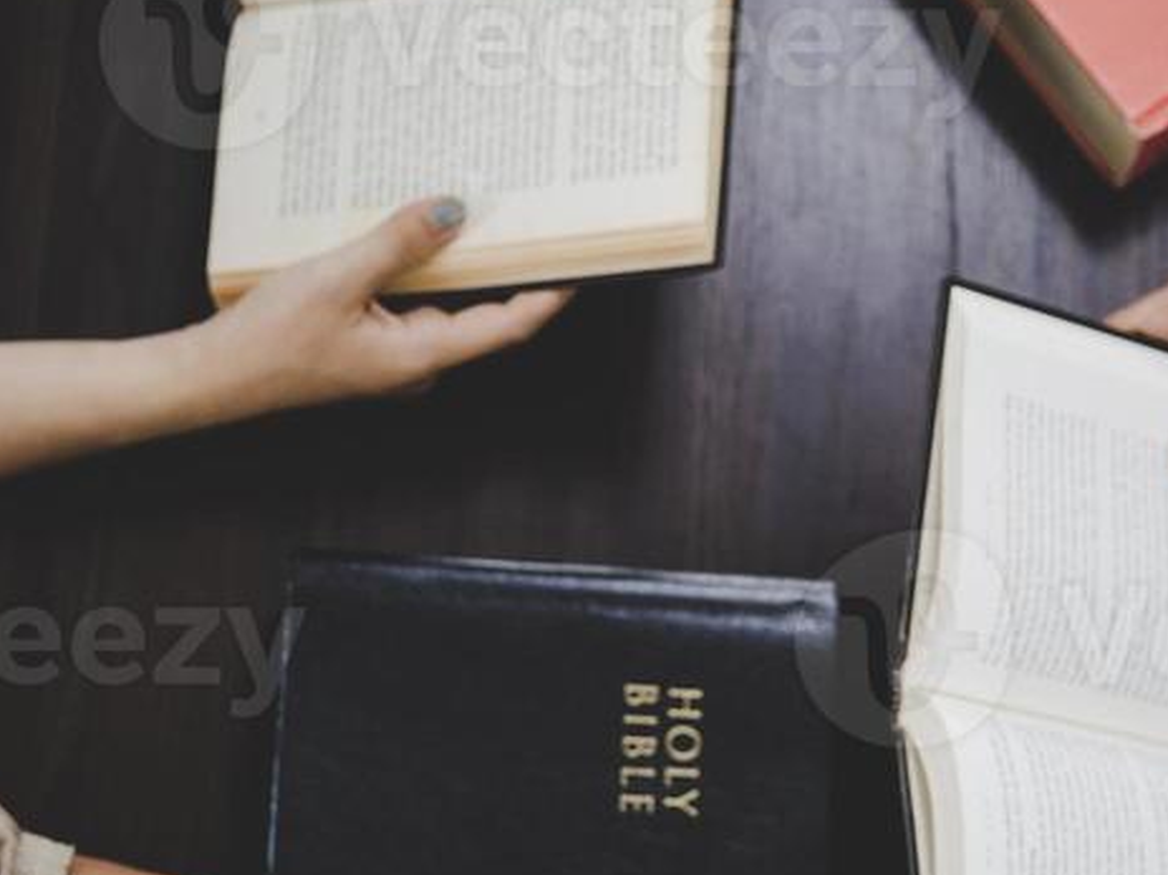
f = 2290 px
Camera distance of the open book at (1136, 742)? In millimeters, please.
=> 824 millimetres
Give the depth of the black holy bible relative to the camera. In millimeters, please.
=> 805 millimetres
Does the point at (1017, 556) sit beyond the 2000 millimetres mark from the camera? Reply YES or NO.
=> NO
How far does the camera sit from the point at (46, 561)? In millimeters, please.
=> 876 millimetres
